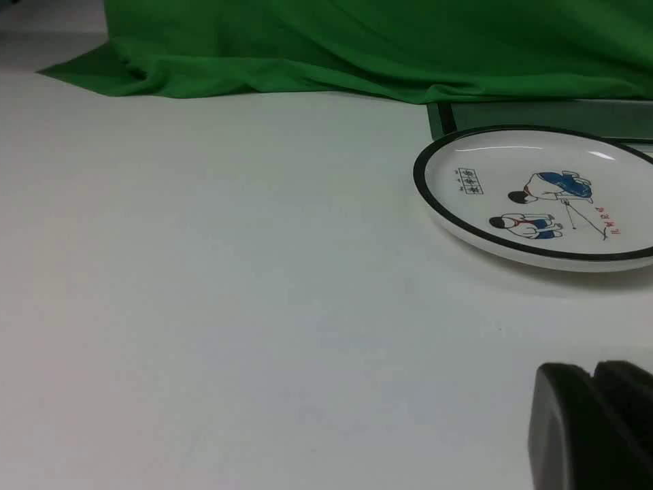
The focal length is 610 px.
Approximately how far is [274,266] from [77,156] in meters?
0.22

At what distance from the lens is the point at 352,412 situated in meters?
0.28

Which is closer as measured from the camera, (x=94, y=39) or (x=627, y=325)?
(x=627, y=325)

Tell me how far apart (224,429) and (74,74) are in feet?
1.60

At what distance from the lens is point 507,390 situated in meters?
0.29

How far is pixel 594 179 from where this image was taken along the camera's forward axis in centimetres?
45.5

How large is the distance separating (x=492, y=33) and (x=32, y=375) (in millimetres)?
489

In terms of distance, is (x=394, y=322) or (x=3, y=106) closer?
(x=394, y=322)

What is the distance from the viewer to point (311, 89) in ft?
2.03

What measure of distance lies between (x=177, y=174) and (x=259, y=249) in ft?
0.40

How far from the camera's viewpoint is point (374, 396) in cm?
29.2

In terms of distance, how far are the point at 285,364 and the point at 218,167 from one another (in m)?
0.22

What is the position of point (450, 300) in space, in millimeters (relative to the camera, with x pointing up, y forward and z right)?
(-32, 351, 72)

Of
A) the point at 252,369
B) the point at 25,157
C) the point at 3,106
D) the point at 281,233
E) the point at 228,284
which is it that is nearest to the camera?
the point at 252,369

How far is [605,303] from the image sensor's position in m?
0.35

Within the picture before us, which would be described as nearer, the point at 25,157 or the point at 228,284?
the point at 228,284

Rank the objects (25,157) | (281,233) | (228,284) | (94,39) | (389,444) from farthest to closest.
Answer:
(94,39) > (25,157) > (281,233) > (228,284) > (389,444)

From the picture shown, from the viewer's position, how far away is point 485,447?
268 millimetres

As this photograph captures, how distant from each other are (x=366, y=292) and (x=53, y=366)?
169mm

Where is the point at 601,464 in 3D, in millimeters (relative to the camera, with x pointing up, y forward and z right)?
(-31, 86, 39)

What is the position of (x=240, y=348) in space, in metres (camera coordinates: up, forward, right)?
(-0.054, 0.320, -0.045)

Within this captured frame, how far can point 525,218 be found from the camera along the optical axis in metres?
0.41

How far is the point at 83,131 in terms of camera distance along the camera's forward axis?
538 millimetres
